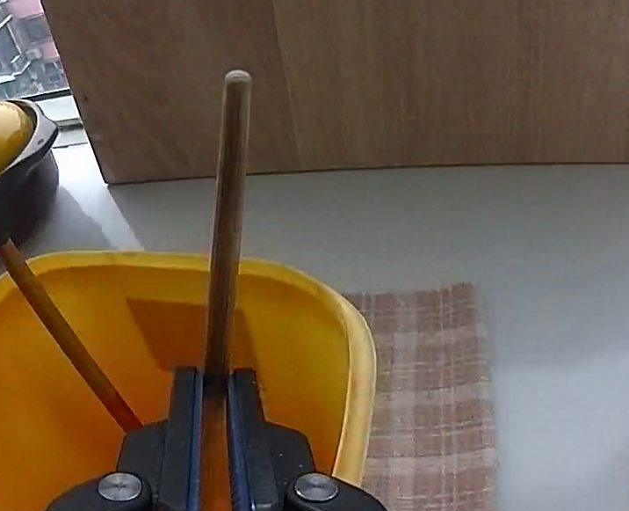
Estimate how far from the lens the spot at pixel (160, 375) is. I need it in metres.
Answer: 0.231 m
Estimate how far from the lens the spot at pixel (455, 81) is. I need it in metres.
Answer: 0.369 m
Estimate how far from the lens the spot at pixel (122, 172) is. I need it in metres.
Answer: 0.438 m
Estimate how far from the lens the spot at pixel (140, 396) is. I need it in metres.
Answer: 0.234 m
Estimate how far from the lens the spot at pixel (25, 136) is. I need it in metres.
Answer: 0.382 m
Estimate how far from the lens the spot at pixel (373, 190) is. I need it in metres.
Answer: 0.406 m
